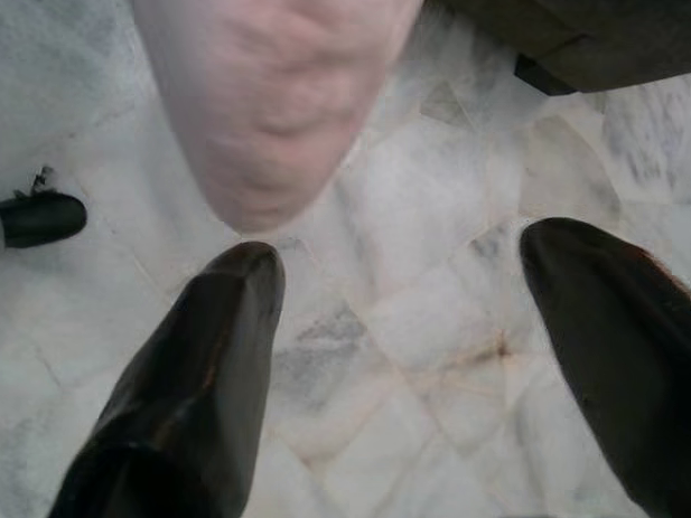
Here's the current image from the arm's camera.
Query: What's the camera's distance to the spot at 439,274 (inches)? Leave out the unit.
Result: 35.5
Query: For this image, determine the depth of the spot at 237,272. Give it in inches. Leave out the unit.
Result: 3.0
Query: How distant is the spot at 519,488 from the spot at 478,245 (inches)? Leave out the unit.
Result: 20.9
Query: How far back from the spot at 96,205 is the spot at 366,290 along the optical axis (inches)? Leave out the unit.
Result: 7.4
